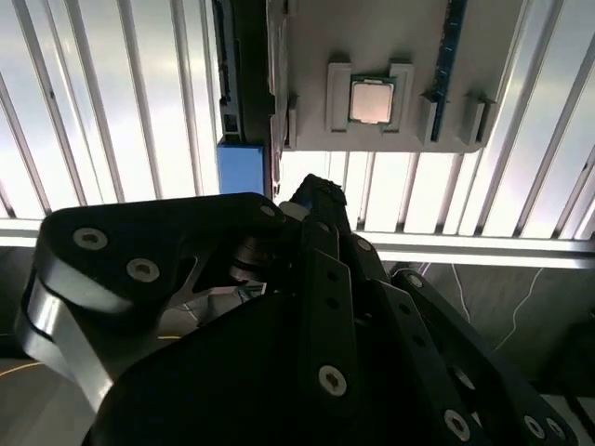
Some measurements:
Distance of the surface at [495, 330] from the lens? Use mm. The depth is 1618 millimeters.
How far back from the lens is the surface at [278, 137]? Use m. Close to 0.189 meters.
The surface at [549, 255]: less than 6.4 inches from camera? No.
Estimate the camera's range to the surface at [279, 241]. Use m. Approximately 0.112 meters.
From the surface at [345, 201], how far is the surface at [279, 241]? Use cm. 5.4 centimeters
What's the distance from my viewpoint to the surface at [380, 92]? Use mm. It's roughly 286 millimeters from the lens.
